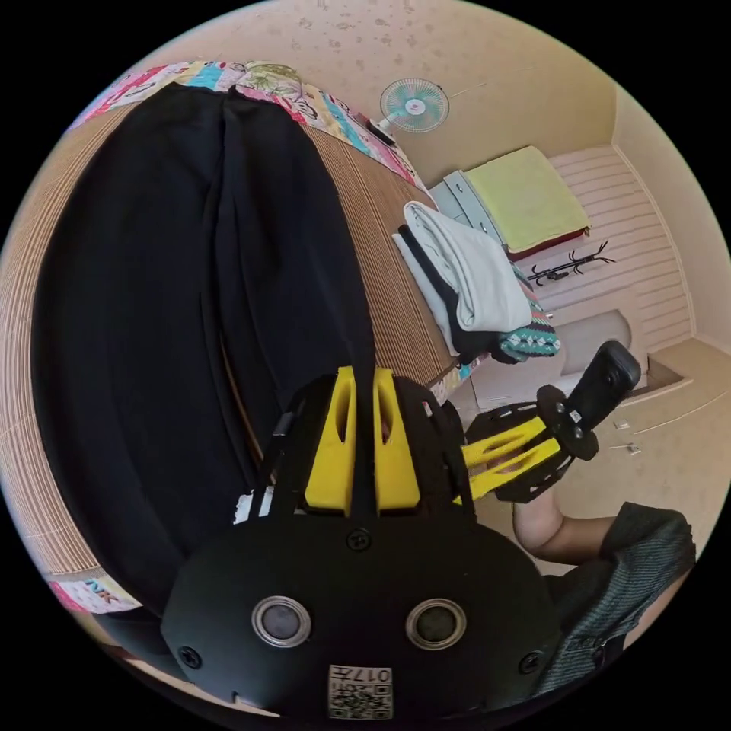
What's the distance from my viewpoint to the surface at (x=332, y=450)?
approx. 7.6 centimetres

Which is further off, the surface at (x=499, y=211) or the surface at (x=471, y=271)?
the surface at (x=499, y=211)

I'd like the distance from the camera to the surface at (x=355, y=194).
approx. 47.9 centimetres

